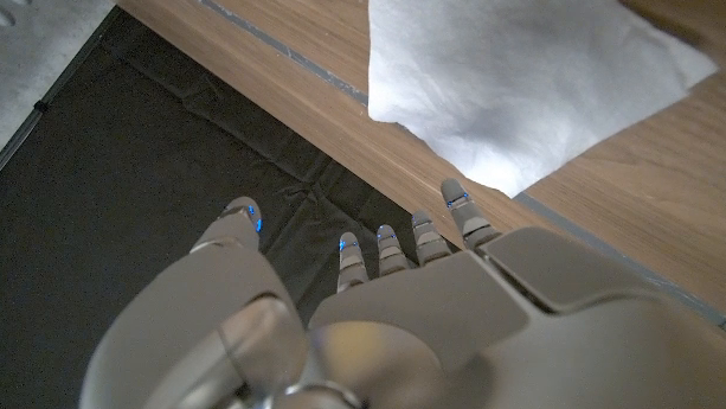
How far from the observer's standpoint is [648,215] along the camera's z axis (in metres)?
0.168

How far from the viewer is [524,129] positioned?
17.2 centimetres

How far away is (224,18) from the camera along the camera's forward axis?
1.064ft

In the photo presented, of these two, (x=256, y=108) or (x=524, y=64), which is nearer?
(x=524, y=64)

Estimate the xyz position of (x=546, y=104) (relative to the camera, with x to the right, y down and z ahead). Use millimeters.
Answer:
(100, -50, 150)

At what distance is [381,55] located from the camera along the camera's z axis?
19.3cm

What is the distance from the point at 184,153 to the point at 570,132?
2.274 feet

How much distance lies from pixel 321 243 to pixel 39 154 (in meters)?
0.781

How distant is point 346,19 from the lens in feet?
0.632

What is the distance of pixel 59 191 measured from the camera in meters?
0.605

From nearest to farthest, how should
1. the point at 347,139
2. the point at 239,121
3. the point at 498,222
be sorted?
1. the point at 498,222
2. the point at 347,139
3. the point at 239,121

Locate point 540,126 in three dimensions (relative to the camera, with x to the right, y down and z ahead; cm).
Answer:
(10.6, -4.3, 16.3)

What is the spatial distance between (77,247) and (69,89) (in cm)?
42.5

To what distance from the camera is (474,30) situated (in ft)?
0.461

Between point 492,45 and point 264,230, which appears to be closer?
point 492,45

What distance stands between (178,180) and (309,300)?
39.3 centimetres

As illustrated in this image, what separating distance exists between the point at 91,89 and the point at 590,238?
1062 millimetres

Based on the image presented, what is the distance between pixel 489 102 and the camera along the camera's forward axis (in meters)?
0.172

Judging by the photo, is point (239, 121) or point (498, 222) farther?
point (239, 121)

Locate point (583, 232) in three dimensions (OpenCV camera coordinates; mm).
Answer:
(180, 22, 224)

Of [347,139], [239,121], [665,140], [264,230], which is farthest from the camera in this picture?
[239,121]

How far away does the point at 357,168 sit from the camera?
0.495 m

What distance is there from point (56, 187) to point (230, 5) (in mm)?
701
